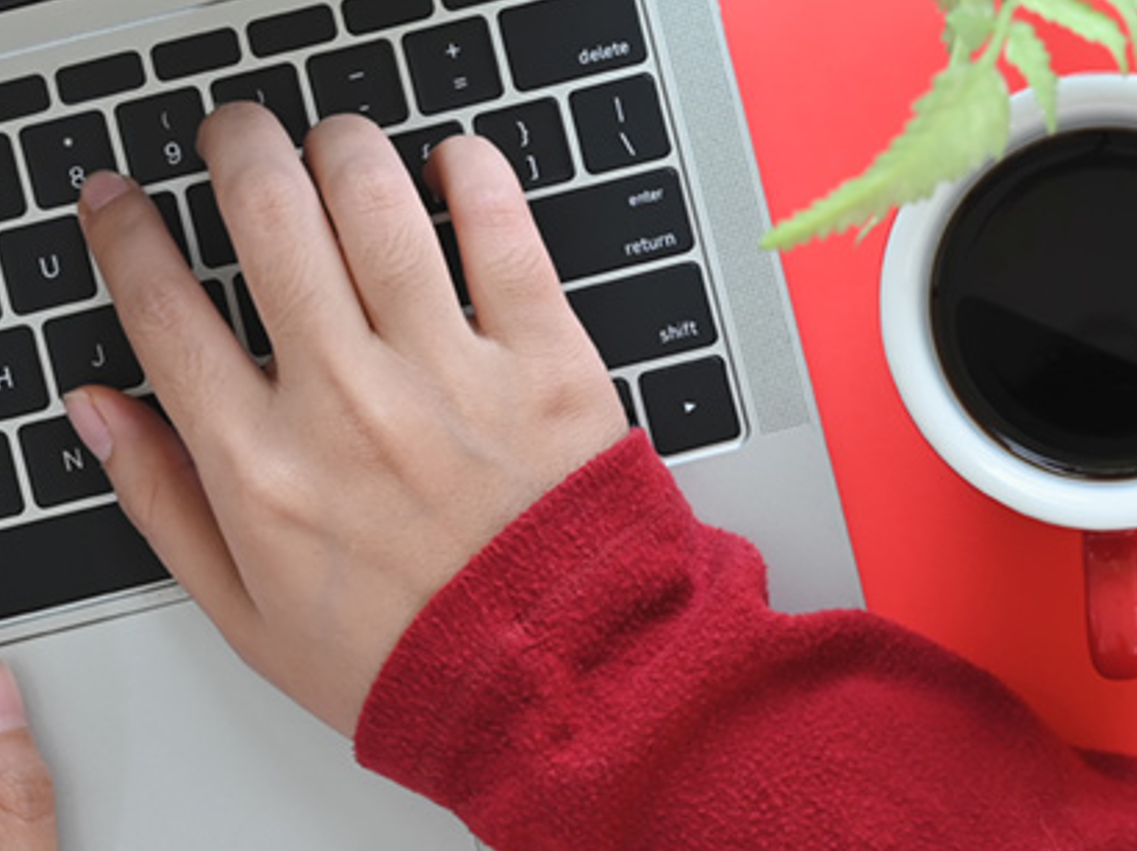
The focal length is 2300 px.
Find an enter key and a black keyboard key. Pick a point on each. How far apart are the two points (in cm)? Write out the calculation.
Enter key: at (614, 223), depth ~ 45.7 cm
Black keyboard key: at (6, 575), depth ~ 46.5 cm
Offset in the image plane ~ 14.1 cm
Depth offset = 46.5 - 45.7 = 0.8 cm
Straight-line distance = sqrt(offset in the image plane**2 + depth offset**2) = sqrt(14.1**2 + 0.8**2) = 14.1 cm
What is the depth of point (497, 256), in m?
0.449
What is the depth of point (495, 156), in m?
0.449
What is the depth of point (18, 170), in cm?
46.1
